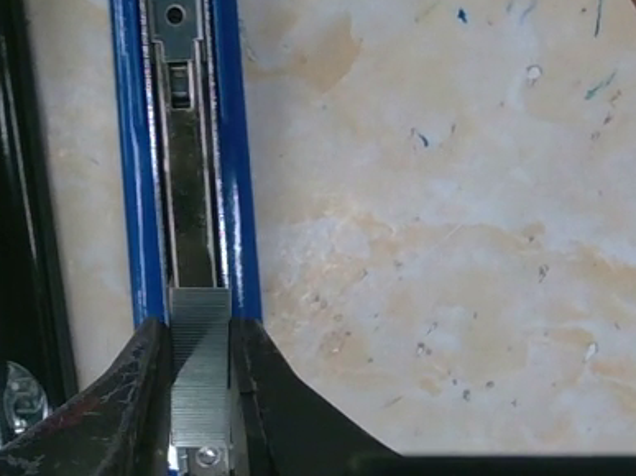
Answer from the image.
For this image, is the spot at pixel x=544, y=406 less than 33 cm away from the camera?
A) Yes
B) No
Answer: A
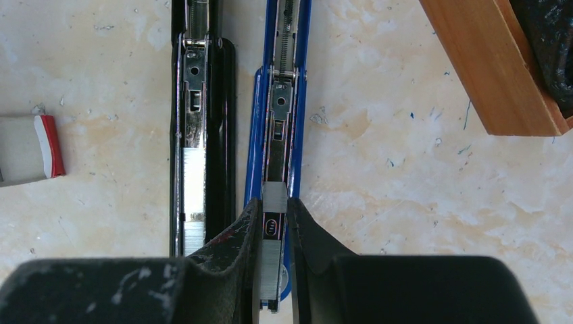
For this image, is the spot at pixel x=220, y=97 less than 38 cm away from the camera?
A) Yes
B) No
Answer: A
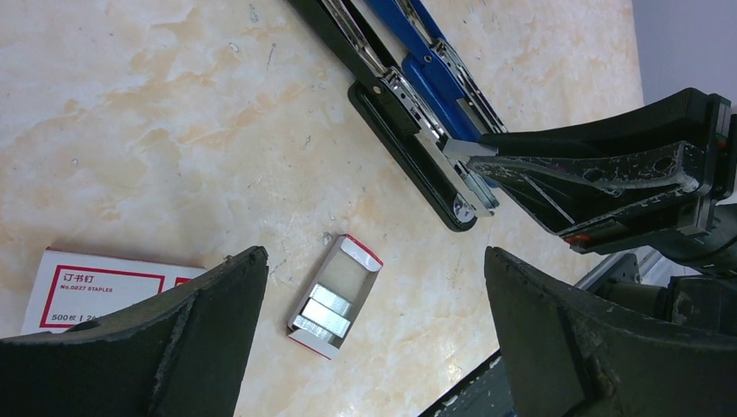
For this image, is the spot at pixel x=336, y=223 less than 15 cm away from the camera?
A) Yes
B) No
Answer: B
